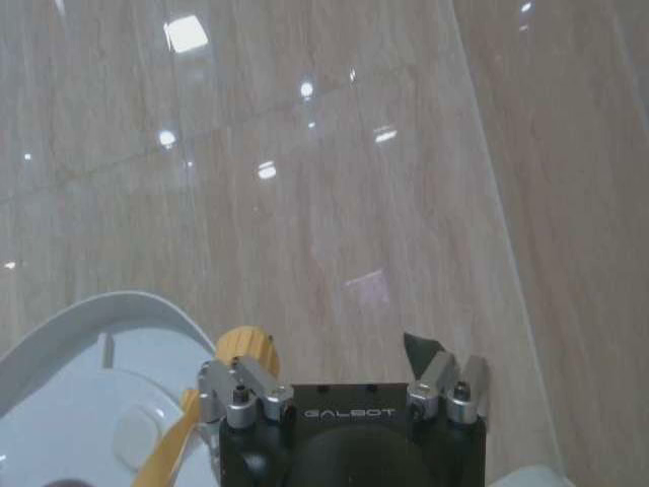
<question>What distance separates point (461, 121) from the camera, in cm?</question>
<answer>About 60.4 cm</answer>
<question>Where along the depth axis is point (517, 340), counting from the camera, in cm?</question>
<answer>About 57.0 cm</answer>
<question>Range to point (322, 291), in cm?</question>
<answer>About 59.6 cm</answer>
